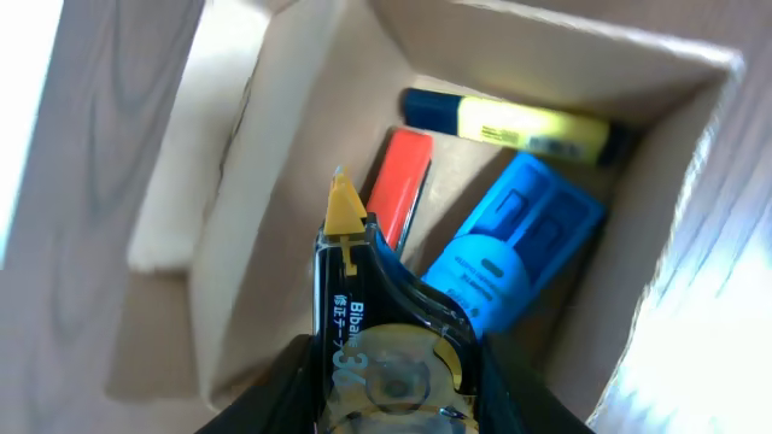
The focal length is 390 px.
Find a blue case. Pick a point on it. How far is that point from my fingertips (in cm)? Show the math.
Where the fingertips would meet: pixel (384, 356), depth: about 9.5 cm
Blue case: pixel (532, 222), depth: about 20.5 cm
Ahead = object depth - fingertip depth = 20.5 - 9.5 = 11.0 cm
Right of the fingertips: about 7.6 cm
Down from the fingertips: about -3.1 cm
Total distance = sqrt(ahead^2 + right^2 + down^2) = sqrt(11.0^2 + 7.6^2 + (-3.1)^2) = 13.7 cm
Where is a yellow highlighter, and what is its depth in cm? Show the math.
Position in the image: (583, 139)
Opposite edges: (403, 106), (623, 146)
Apparent size = sqrt((623 - 403)^2 + (146 - 106)^2) = 224 px
Actual size: about 11.7 cm
Distance = focal length * actual size / apparent size = 390 * 11.7 / 224 = 20.4 cm
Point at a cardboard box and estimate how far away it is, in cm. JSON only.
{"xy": [352, 50], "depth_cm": 17.0}
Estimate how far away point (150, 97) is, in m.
0.311
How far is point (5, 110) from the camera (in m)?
0.333
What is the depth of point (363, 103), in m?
0.197
